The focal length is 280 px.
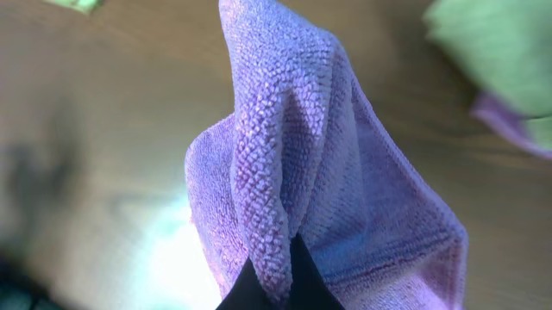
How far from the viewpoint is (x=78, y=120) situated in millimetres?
418

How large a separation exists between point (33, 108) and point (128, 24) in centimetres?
20.3

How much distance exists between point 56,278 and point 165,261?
18.0 centimetres

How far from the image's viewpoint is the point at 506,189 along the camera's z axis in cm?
30.5

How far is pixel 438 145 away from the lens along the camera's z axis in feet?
1.053

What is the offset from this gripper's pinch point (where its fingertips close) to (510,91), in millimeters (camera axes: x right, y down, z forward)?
(236, -97, 181)

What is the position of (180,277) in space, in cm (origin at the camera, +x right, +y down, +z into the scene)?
(-12.4, 16.7, 37.3)

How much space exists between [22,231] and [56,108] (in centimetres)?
19.5

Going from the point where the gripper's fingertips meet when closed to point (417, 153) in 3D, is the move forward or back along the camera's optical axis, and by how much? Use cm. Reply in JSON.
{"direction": "forward", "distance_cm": 23.0}

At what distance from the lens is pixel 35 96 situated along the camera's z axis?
43.6 centimetres

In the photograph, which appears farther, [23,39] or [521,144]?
[23,39]

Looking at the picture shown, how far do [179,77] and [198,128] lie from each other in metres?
0.080

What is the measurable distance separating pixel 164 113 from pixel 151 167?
7.8cm

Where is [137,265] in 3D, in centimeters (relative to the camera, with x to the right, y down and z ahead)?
(-18.8, 15.6, 38.6)

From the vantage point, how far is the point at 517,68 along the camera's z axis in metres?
0.271

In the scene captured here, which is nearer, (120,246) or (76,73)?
(120,246)

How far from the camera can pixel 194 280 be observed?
0.369m

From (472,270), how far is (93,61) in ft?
1.882

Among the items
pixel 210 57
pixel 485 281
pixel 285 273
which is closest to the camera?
pixel 285 273

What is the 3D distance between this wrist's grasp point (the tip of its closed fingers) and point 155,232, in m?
0.339

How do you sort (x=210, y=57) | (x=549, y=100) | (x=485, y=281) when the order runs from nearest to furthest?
(x=549, y=100) → (x=485, y=281) → (x=210, y=57)

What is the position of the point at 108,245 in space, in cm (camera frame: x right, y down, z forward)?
(-23.6, 13.2, 39.6)

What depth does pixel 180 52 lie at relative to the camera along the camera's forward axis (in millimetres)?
394

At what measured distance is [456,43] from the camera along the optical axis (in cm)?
29.5

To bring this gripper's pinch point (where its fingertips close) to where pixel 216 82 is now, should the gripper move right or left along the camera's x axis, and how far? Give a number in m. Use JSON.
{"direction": "left", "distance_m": 0.076}

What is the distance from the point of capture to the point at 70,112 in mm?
422

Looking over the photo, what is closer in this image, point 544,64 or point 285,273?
point 285,273
